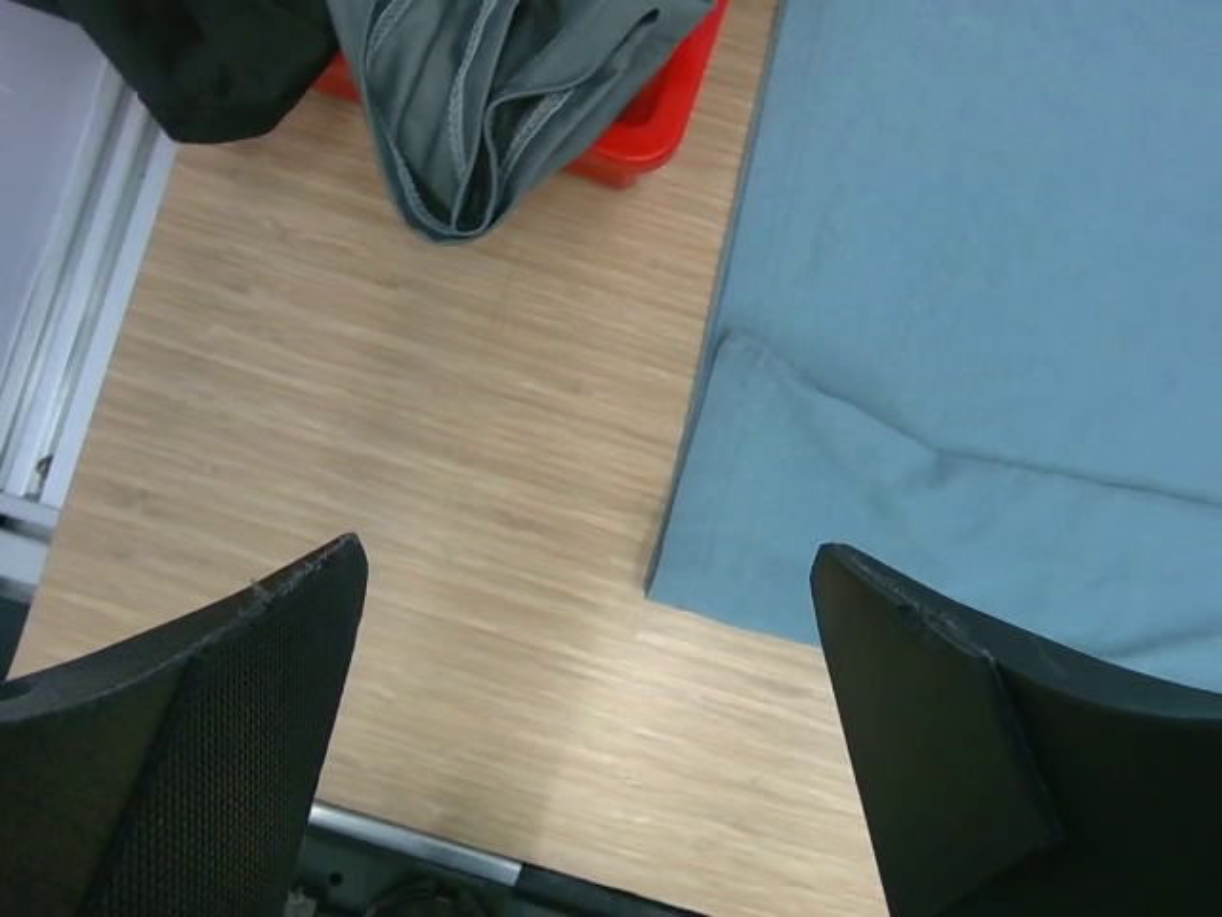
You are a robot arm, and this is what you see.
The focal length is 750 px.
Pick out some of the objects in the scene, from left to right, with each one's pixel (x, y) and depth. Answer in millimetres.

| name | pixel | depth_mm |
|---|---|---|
| dark gray garment | [470, 106] | 260 |
| red plastic bin | [650, 130] | 279 |
| blue cloth | [990, 232] | 360 |

